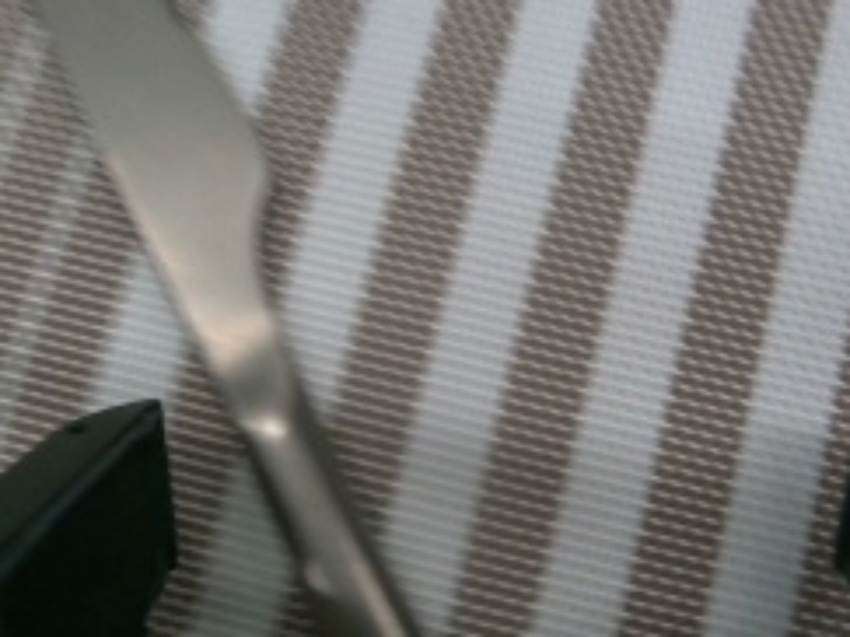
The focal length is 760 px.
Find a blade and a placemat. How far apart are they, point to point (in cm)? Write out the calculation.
Blade: at (173, 134), depth ≈ 11.1 cm
Placemat: at (694, 204), depth ≈ 11.0 cm
Gap in the image plane ≈ 7.7 cm
Depth gap = 11.1 − 11.0 = 0.1 cm
Straight-line distance = √(gap in the image plane² + depth gap²) = √(7.7² + 0.1²) = 7.7 cm
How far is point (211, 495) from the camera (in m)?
0.10
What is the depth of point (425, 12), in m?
0.11
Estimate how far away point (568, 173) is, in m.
0.11
